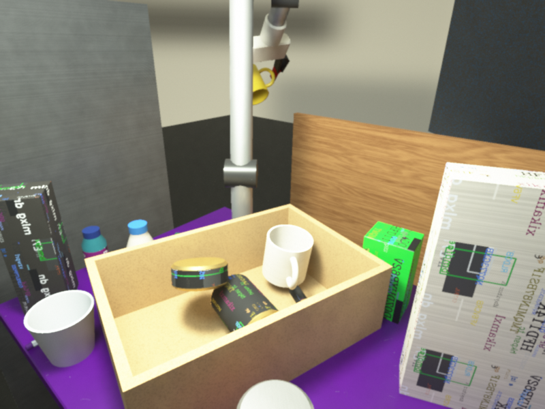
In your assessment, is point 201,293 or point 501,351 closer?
point 501,351

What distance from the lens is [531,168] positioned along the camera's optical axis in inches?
30.05

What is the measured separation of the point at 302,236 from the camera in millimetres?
646

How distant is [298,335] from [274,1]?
27.00 inches

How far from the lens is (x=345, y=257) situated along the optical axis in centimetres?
58.3

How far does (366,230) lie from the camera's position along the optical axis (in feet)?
3.560

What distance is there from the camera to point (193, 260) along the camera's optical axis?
21.34 inches

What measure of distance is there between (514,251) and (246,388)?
33.5cm

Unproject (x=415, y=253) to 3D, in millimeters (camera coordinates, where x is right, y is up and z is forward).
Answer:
(217, -74, 528)

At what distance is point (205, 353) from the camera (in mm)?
367

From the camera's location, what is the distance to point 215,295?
0.545m

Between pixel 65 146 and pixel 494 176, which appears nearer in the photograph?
pixel 494 176

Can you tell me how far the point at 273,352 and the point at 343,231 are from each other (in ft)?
2.478

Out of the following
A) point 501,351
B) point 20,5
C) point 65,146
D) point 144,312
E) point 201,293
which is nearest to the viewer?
point 501,351

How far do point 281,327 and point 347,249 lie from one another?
204mm

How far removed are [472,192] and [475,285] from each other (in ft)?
0.350

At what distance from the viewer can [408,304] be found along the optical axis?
61.9 cm

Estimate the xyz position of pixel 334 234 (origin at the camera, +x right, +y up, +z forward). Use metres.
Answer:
(0.107, -0.051, 0.602)

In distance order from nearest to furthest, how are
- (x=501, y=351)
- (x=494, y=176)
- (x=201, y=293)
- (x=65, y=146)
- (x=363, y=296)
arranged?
(x=494, y=176)
(x=501, y=351)
(x=363, y=296)
(x=201, y=293)
(x=65, y=146)

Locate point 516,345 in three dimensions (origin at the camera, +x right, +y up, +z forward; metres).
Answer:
(0.267, -0.154, 0.380)

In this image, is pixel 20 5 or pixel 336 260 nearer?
pixel 336 260

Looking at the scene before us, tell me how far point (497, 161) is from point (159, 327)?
79.8 cm

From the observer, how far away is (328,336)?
0.488 m
